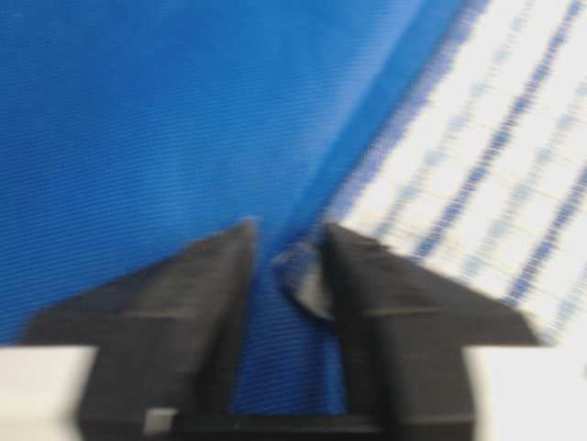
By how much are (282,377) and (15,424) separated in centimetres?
7.9

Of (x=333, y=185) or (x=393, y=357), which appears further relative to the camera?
(x=333, y=185)

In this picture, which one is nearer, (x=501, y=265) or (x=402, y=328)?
(x=402, y=328)

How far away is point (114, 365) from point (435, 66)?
0.13m

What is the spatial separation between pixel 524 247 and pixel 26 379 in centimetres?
12.8

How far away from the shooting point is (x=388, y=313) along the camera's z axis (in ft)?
0.36

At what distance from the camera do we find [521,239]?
6.34 inches

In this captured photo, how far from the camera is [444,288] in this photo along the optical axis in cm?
10.7

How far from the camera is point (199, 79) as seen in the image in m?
0.18

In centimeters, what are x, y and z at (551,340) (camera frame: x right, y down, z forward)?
(4.1, 1.9, 8.9)

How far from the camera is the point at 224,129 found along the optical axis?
175 mm

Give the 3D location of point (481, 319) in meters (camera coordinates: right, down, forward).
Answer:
(0.032, 0.016, 0.093)

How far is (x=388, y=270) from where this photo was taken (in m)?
0.12

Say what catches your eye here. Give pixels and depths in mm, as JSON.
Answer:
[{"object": "towel", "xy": [307, 277], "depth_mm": 160}]

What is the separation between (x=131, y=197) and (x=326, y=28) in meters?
0.08

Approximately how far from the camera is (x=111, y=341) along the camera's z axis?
9.1cm

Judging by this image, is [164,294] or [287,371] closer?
[164,294]

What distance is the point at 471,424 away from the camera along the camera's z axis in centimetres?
8.4
